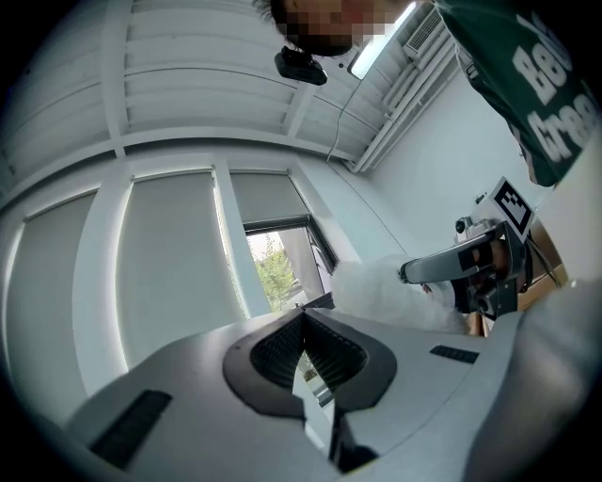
Comparing how far the surface at (195, 202) and the surface at (311, 208) are from the camera, the nearer is the surface at (195, 202).
Comparing how far the surface at (339, 128) and the surface at (326, 206) are from the camera, the nearer is the surface at (326, 206).
Comparing how far the surface at (250, 149) and the surface at (200, 176) are from the camera, the nearer is the surface at (200, 176).
Measured from the camera, the surface at (333, 216) is 1.120 meters away.
